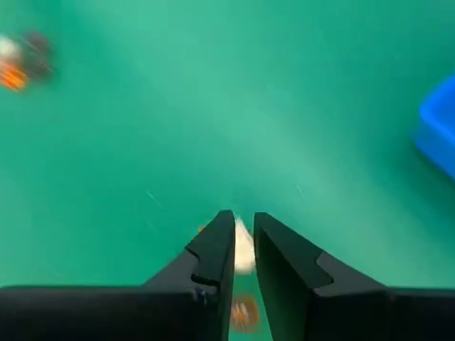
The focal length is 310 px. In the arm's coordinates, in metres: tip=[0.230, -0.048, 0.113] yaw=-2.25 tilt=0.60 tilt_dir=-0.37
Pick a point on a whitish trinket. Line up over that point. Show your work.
Whitish trinket: at (243, 243)
Going straight down, the gripper lands at: (265, 230)
Offset right in the image ~ -0.015 m
Offset up in the image ~ -0.008 m
Image right, in the arm's axes = (cos(yaw), sin(yaw)) = (cos(-2.25), sin(-2.25)) = (-0.628, -0.778)
Image up, in the arm's axes = (-sin(yaw), cos(yaw)) = (0.778, -0.628)
Move = offset right * image right + offset up * image up = -0.015 * (-0.628, -0.778) + (-0.008) * (0.778, -0.628) = (0.003, 0.017) m
Goal = tip + move = (0.230, -0.048) + (0.003, 0.017) = (0.233, -0.031) m
Length of the move = sqrt(0.003**2 + 0.017**2) = 0.017 m
Lined up before moving (within 0.02 m)? 0.017 < 0.02, so yes
